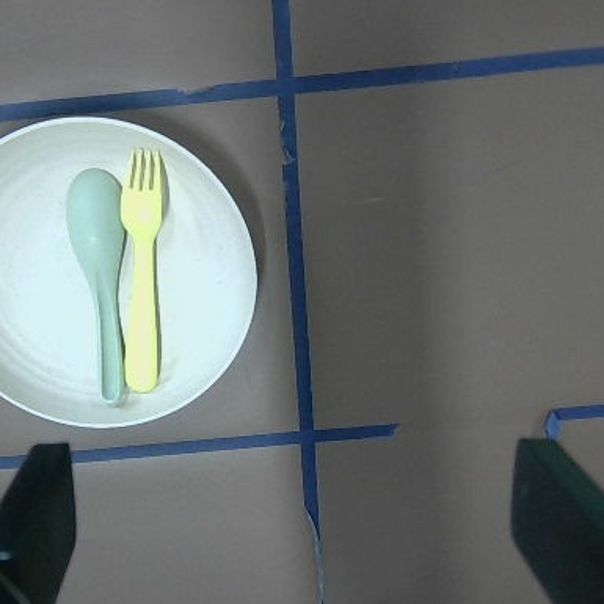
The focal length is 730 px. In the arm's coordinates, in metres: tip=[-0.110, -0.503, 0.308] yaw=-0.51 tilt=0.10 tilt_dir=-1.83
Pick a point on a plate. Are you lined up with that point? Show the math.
Plate: at (14, 284)
Spot straight below the gripper: (255, 196)
Gap right in the picture ≈ -0.155 m
Gap up in the picture ≈ -0.055 m
Picture right, in the arm's axes = (cos(yaw), sin(yaw)) = (cos(-0.51), sin(-0.51)) = (0.873, -0.488)
Picture up, in the arm's axes = (-sin(yaw), cos(yaw)) = (0.488, 0.873)
Move = gap right * picture right + gap up * picture up = -0.155 * (0.873, -0.488) + (-0.055) * (0.488, 0.873) = (-0.162, 0.028) m
New position = tip + move = (-0.110, -0.503) + (-0.162, 0.028) = (-0.272, -0.475) m
Distance to move = sqrt((-0.162)^2 + 0.028^2) = 0.164 m
Lined up (within 0.02 m)? 0.164 >= 0.02, so no
